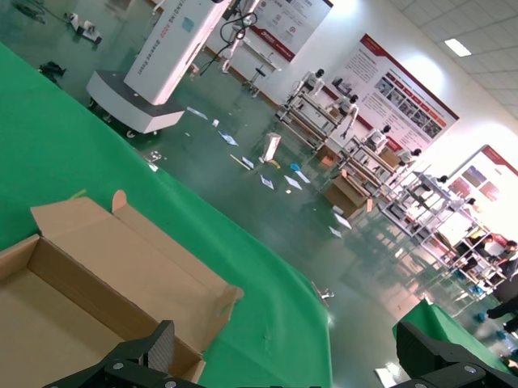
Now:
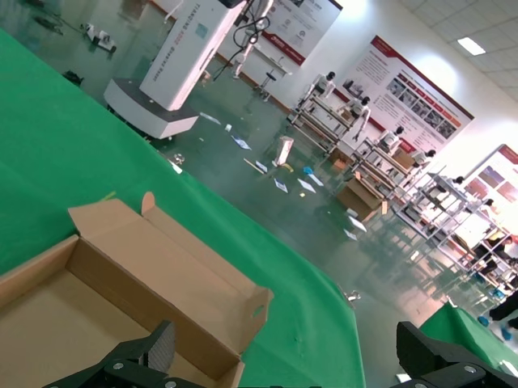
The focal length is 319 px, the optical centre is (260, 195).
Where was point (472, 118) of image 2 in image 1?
[457, 118]
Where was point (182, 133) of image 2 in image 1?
[167, 128]
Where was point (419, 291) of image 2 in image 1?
[402, 288]
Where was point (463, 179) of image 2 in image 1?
[447, 178]
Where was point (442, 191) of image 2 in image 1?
[426, 190]
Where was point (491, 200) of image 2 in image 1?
[473, 199]
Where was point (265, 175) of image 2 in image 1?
[252, 171]
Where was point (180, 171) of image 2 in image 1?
[155, 169]
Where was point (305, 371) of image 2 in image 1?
[271, 368]
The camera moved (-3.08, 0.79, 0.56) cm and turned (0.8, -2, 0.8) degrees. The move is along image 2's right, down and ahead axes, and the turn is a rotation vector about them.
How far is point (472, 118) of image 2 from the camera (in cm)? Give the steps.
Match in image 1: (457, 118)
Lens distortion: small
Without the rotation = (457, 118) rotated by (-0.8, 2, -0.8) degrees = (471, 118)
Disparity in x = 471 − 472 = -1 px, too small to triangulate
Depth by eye ≈ 693.5 cm
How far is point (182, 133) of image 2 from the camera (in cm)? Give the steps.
Match in image 1: (167, 128)
Lens distortion: small
Without the rotation = (167, 128) rotated by (-0.8, 2, -0.8) degrees = (178, 134)
Disparity in x = 178 − 182 = -4 px, too small to triangulate
Depth by eye ≈ 292.9 cm
